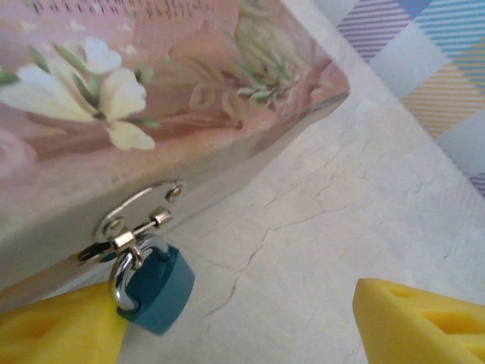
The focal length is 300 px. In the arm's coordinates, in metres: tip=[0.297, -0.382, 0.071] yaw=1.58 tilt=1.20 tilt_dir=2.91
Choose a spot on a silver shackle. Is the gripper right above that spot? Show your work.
Silver shackle: pixel (121, 277)
Spot straight below the gripper: (178, 328)
Offset right in the image ≈ -0.036 m
Offset up in the image ≈ -0.002 m
Image right, in the arm's axes = (cos(yaw), sin(yaw)) = (cos(1.58), sin(1.58)) = (-0.009, 1.000)
Image up, in the arm's axes = (-sin(yaw), cos(yaw)) = (-1.000, -0.009)
Move = offset right × image right + offset up × image up = -0.036 × (-0.009, 1.000) + (-0.002) × (-1.000, -0.009) = (0.002, -0.036) m
Target = tip + move = (0.297, -0.382) + (0.002, -0.036) = (0.299, -0.418) m
Distance to move = √(0.002² + (-0.036)²) = 0.036 m
Lined up (within 0.02 m)? 0.036 ≥ 0.02, so no
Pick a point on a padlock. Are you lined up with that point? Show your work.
Padlock: pixel (159, 292)
Spot straight below the gripper: (178, 328)
Offset right in the image ≈ -0.024 m
Offset up in the image ≈ -0.002 m
Image right, in the arm's axes = (cos(yaw), sin(yaw)) = (cos(1.58), sin(1.58)) = (-0.009, 1.000)
Image up, in the arm's axes = (-sin(yaw), cos(yaw)) = (-1.000, -0.009)
Move = offset right × image right + offset up × image up = -0.024 × (-0.009, 1.000) + (-0.002) × (-1.000, -0.009) = (0.002, -0.024) m
Target = tip + move = (0.297, -0.382) + (0.002, -0.024) = (0.299, -0.406) m
Distance to move = √(0.002² + (-0.024)²) = 0.024 m
Lined up (within 0.02 m)? 0.024 ≥ 0.02, so no
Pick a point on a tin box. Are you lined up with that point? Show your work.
Tin box: pixel (151, 114)
Spot straight below the gripper: (178, 328)
Offset right in the image ≈ -0.044 m
Offset up in the image ≈ 0.022 m
Image right, in the arm's axes = (cos(yaw), sin(yaw)) = (cos(1.58), sin(1.58)) = (-0.009, 1.000)
Image up, in the arm's axes = (-sin(yaw), cos(yaw)) = (-1.000, -0.009)
Move = offset right × image right + offset up × image up = -0.044 × (-0.009, 1.000) + 0.022 × (-1.000, -0.009) = (-0.022, -0.044) m
Target = tip + move = (0.297, -0.382) + (-0.022, -0.044) = (0.275, -0.426) m
Distance to move = √((-0.022)² + (-0.044)²) = 0.049 m
Lined up (within 0.02 m)? 0.049 ≥ 0.02, so no
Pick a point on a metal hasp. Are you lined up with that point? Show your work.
Metal hasp: pixel (136, 224)
Spot straight below the gripper: (178, 328)
Offset right in the image ≈ -0.038 m
Offset up in the image ≈ 0.007 m
Image right, in the arm's axes = (cos(yaw), sin(yaw)) = (cos(1.58), sin(1.58)) = (-0.009, 1.000)
Image up, in the arm's axes = (-sin(yaw), cos(yaw)) = (-1.000, -0.009)
Move = offset right × image right + offset up × image up = -0.038 × (-0.009, 1.000) + 0.007 × (-1.000, -0.009) = (-0.007, -0.038) m
Target = tip + move = (0.297, -0.382) + (-0.007, -0.038) = (0.290, -0.420) m
Distance to move = √((-0.007)² + (-0.038)²) = 0.039 m
Lined up (within 0.02 m)? 0.039 ≥ 0.02, so no
